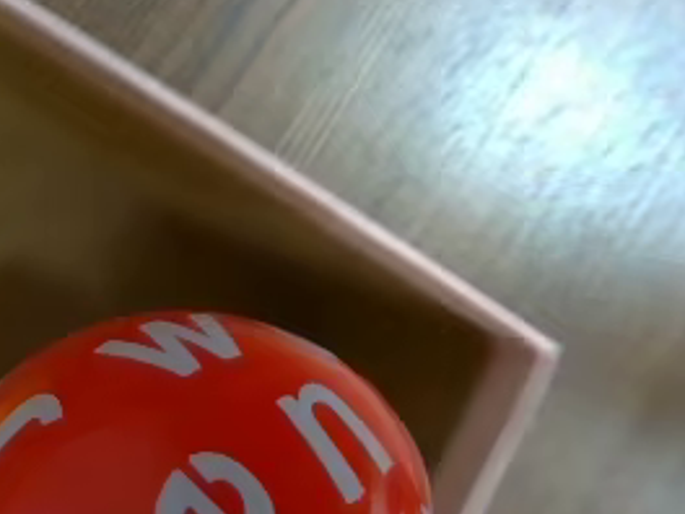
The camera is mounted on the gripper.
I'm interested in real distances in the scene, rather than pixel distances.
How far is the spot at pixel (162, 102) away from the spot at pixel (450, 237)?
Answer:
about 15.7 centimeters
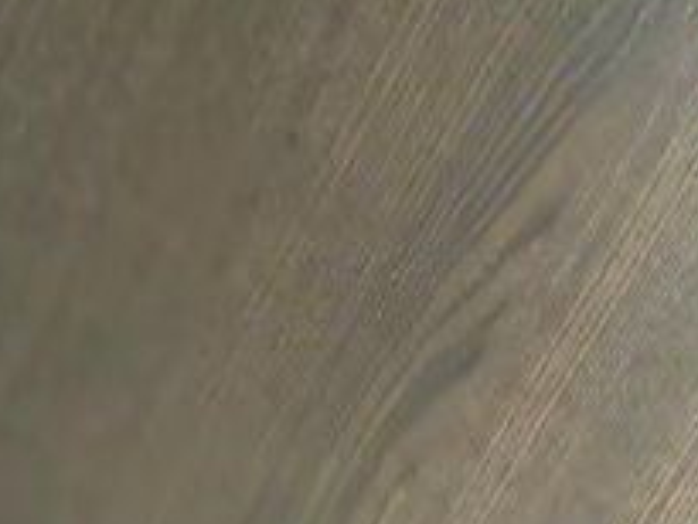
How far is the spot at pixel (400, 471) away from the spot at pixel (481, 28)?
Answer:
about 14.4 centimeters
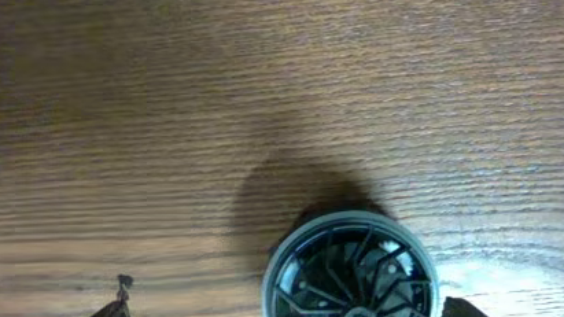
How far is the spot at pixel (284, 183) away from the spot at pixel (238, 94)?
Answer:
about 3.3 centimeters
